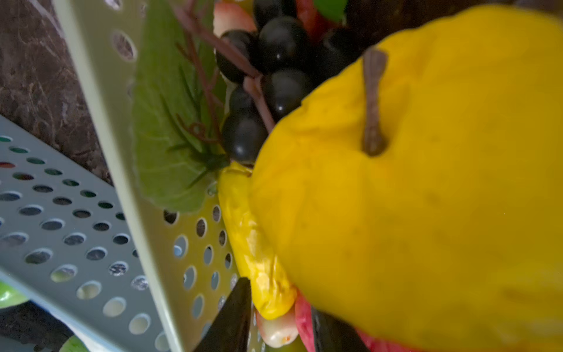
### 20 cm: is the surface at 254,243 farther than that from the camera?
No.

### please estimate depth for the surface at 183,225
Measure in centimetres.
8.8 cm.

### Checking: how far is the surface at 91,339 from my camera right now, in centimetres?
8.5 cm.

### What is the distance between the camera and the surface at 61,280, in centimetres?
9.7 cm.

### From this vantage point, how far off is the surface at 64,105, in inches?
6.2 in.

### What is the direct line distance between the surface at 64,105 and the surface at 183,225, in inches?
6.5 in.

